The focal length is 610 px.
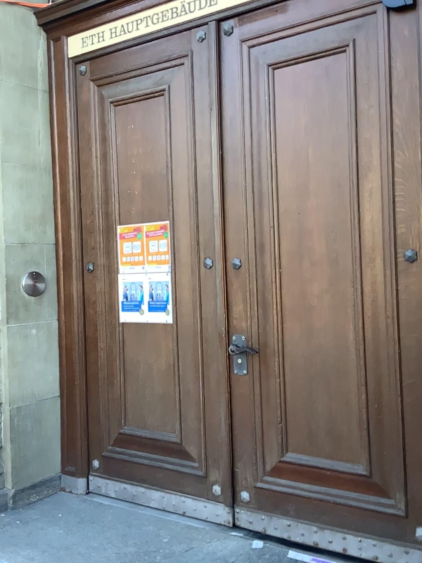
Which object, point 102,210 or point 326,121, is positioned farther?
point 102,210

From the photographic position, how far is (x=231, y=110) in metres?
3.28

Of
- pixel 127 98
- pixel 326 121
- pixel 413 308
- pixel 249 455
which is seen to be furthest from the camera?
pixel 127 98

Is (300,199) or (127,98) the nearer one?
(300,199)

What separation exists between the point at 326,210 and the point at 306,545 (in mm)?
1676

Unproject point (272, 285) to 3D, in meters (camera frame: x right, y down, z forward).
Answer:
(0.32, 0.02, 3.18)

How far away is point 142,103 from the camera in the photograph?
12.0 feet

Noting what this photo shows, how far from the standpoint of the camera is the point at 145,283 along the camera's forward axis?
3.69m

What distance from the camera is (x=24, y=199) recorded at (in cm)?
390

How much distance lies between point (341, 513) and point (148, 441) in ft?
4.07

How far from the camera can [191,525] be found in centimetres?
345

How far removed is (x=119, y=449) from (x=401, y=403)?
1821mm

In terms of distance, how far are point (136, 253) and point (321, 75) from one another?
150cm

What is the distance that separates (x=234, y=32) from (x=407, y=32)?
956 millimetres

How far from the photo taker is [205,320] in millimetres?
3452

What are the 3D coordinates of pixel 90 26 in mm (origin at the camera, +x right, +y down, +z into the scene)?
(-765, -1620, 3839)

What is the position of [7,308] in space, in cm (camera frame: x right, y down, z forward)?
(-126, 17, 380)

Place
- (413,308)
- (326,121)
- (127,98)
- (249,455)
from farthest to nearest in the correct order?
(127,98) → (249,455) → (326,121) → (413,308)

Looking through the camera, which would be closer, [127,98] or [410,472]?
[410,472]

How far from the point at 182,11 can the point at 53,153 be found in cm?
129

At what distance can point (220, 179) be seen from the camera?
335 centimetres

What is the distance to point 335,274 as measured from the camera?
117 inches

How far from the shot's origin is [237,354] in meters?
3.31
